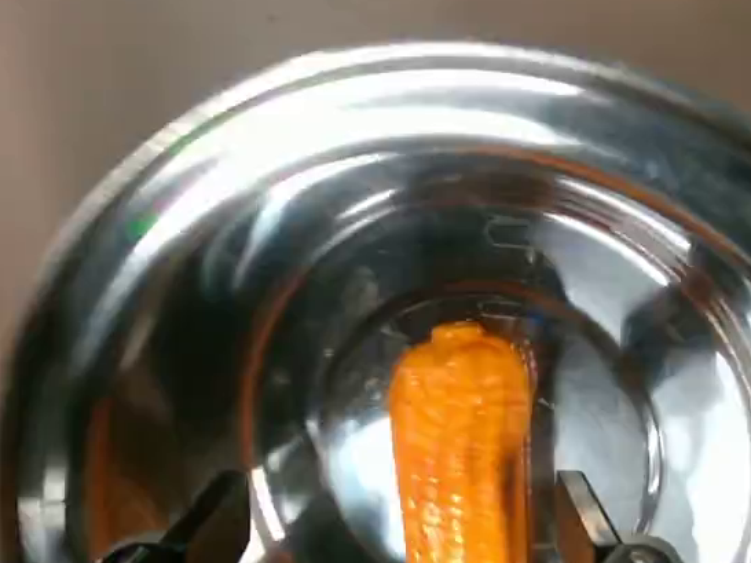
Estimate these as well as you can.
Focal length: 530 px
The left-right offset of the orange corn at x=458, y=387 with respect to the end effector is 0.016 m right.
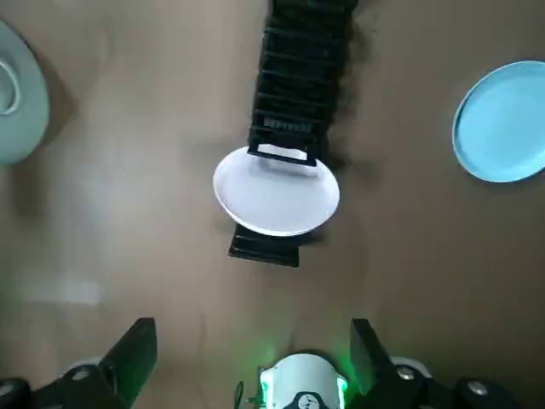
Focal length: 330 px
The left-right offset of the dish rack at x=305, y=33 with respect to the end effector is 0.053 m right.
